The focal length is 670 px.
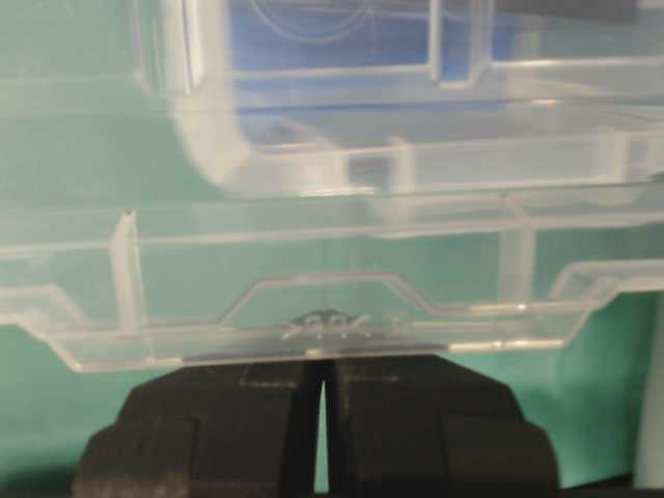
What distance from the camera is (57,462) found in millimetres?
371

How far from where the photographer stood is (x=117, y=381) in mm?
368

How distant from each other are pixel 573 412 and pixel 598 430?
2.4 cm

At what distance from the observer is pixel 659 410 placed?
0.44 metres

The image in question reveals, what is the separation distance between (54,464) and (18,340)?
0.244ft

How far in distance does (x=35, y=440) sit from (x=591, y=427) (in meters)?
0.34

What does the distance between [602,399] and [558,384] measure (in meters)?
0.04

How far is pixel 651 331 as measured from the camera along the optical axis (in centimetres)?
42.6

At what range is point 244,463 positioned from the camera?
0.07m

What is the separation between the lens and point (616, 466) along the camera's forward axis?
1.467ft

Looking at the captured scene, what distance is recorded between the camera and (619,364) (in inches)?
16.84

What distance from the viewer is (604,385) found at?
1.407 ft

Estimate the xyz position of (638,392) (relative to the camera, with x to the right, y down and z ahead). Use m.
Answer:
(0.201, 0.087, 0.436)

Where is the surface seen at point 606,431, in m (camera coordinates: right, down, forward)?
(0.181, 0.112, 0.438)

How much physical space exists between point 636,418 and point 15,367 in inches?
14.93

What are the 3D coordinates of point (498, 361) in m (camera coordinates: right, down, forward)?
(0.103, 0.062, 0.408)

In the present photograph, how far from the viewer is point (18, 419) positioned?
36.0 centimetres

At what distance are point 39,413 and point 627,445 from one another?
0.36m
